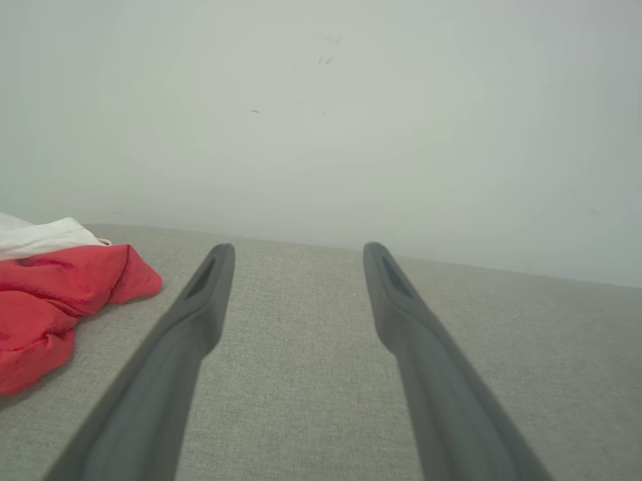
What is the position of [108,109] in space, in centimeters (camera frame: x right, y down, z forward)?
(-37.3, -23.0, 54.4)

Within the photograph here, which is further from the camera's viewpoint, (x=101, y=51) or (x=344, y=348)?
(x=101, y=51)

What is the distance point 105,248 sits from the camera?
0.292 meters

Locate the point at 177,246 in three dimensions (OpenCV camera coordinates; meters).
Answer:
(-0.192, 0.008, 0.431)

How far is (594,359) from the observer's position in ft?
1.090

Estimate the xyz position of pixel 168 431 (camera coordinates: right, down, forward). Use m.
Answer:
(-0.029, 0.037, 0.062)

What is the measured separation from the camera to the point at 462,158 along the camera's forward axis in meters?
0.578

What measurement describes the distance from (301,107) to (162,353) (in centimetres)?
53.6

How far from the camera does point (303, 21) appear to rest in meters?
0.486

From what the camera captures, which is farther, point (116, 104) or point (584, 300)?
point (116, 104)

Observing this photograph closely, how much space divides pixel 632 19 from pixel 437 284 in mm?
524

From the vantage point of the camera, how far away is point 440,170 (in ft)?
1.928

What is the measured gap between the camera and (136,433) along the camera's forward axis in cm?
5.5

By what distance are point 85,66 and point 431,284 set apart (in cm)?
64.6

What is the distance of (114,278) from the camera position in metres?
0.292

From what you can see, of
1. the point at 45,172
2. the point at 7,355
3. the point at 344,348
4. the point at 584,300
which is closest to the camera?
the point at 7,355

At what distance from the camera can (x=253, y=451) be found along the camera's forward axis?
0.214 m

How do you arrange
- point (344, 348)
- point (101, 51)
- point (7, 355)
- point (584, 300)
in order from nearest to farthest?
point (7, 355) < point (344, 348) < point (584, 300) < point (101, 51)

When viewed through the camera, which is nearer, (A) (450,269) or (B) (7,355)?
(B) (7,355)

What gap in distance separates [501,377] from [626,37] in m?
0.578

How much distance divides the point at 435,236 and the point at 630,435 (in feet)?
1.390

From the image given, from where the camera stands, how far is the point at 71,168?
0.593 metres

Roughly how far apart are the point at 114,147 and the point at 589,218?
2.978ft
